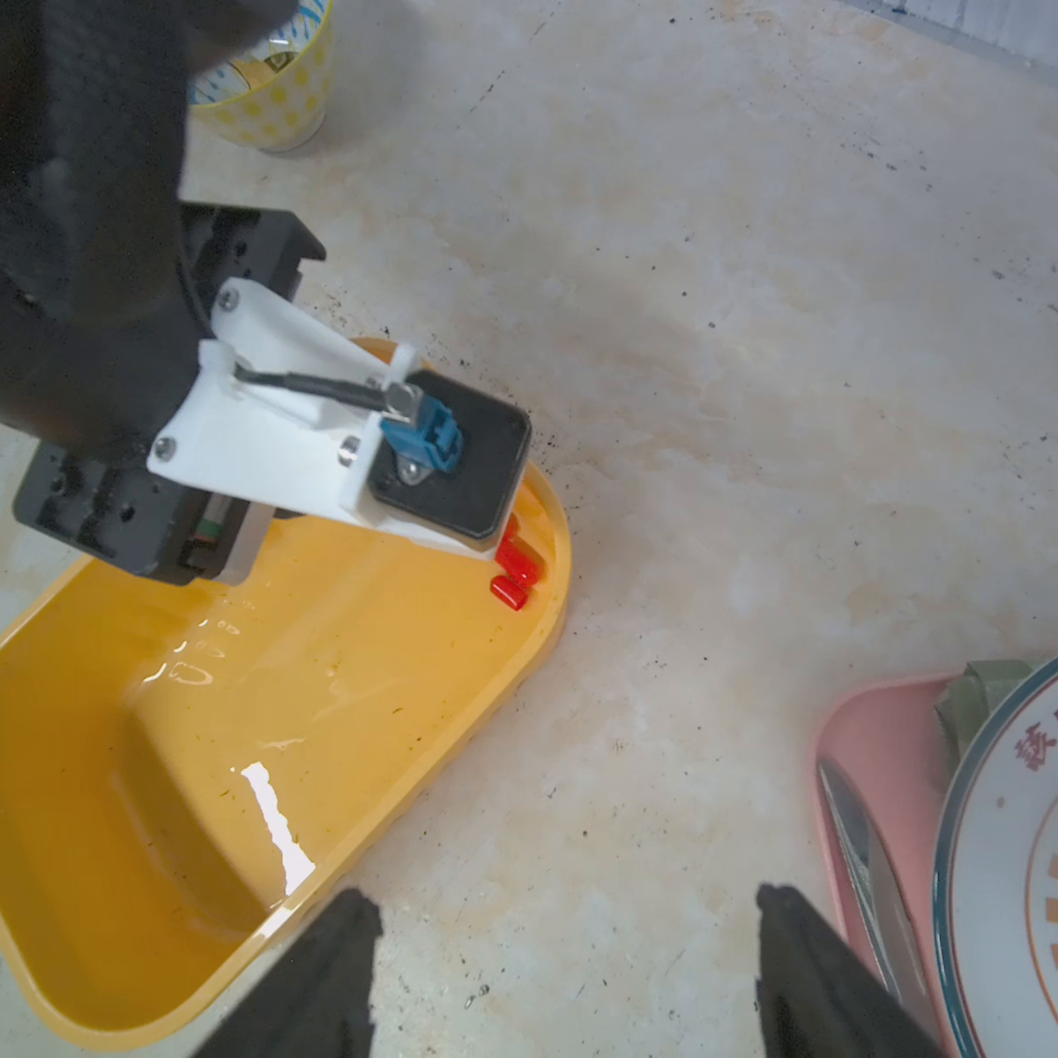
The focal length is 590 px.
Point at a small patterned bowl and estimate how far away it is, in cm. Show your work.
Location: (261, 97)
Edge pixels: (218, 134), (334, 47)
Size in pixels = √((334 - 218)² + (134 - 47)²) = 145 px
Real size ≈ 8.0 cm
Distance from the camera = focal length × real size / size in pixels = 590 × 8.0 / 145 = 32.6 cm
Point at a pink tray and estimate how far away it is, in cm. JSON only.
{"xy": [878, 736], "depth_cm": 23.7}
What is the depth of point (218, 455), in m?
0.15
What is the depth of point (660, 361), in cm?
30.4
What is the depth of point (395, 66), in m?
0.39
